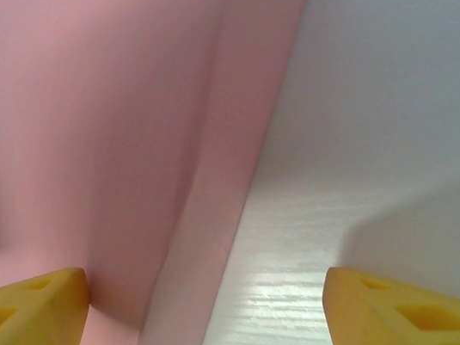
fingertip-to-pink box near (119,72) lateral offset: 2.0 centimeters left.
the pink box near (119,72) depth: 7.3 centimeters.
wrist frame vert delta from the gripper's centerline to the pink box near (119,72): 5.7 centimeters up.
